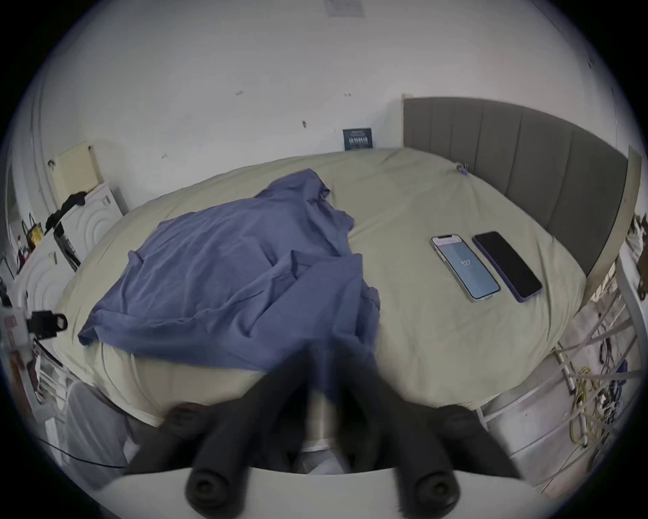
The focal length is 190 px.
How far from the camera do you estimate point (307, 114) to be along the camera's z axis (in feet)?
2.98

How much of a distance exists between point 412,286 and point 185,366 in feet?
1.10

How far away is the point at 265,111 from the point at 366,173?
2.619 ft

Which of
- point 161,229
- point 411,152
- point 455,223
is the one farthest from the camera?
point 411,152

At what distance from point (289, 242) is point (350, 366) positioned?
0.927 ft

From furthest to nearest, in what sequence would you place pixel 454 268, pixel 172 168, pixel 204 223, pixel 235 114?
pixel 172 168, pixel 235 114, pixel 204 223, pixel 454 268

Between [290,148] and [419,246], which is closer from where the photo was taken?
[419,246]

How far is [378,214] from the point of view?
39.1cm

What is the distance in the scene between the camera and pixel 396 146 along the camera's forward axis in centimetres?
105.7

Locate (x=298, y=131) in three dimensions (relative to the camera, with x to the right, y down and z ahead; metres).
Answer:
(-0.151, -0.756, 0.973)

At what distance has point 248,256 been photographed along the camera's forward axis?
1.029ft

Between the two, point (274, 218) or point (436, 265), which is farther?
point (274, 218)

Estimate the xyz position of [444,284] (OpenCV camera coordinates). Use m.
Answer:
(0.178, 0.038, 0.249)

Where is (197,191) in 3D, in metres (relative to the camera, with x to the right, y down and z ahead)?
(-0.618, -0.331, 0.771)

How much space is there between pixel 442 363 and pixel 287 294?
0.655 ft

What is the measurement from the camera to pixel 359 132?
1.00m

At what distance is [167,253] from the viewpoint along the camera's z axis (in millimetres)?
369

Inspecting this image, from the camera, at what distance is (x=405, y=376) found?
0.17 metres

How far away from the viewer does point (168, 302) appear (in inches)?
9.82

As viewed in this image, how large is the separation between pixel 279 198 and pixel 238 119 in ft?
2.87

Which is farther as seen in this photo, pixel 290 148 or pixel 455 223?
pixel 290 148

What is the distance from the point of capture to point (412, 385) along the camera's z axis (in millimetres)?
160

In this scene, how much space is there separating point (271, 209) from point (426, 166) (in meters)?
0.53
